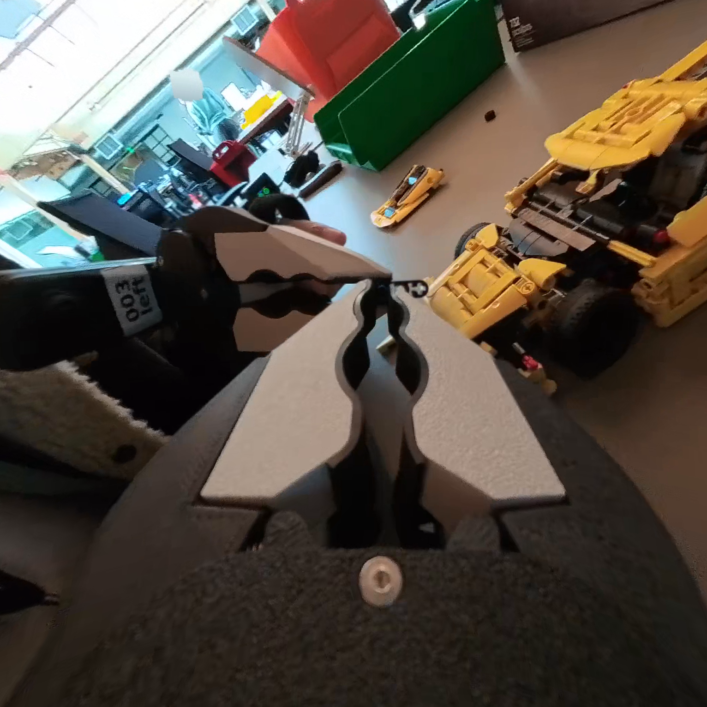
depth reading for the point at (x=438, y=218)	0.366 m
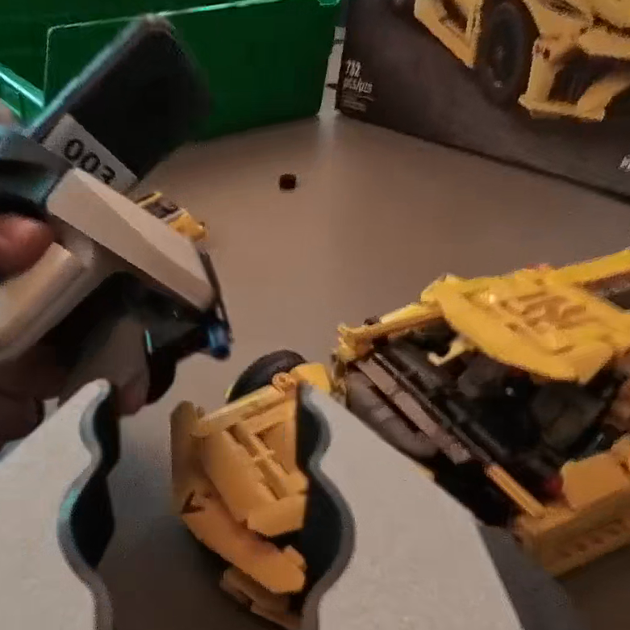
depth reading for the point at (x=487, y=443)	0.229 m
